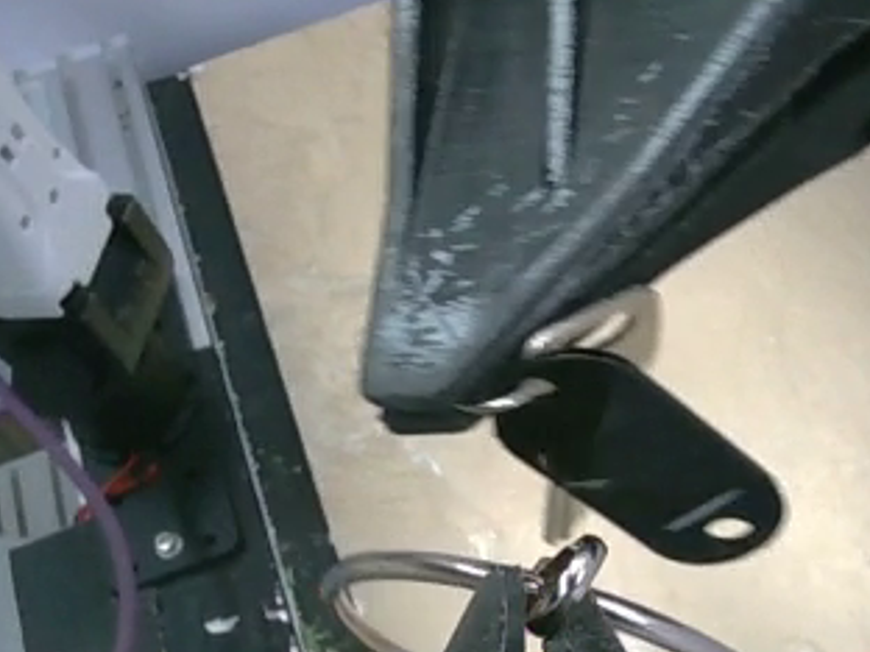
> Set the gripper width for the dark-tagged key: how wide is it, in meters?
0.019 meters
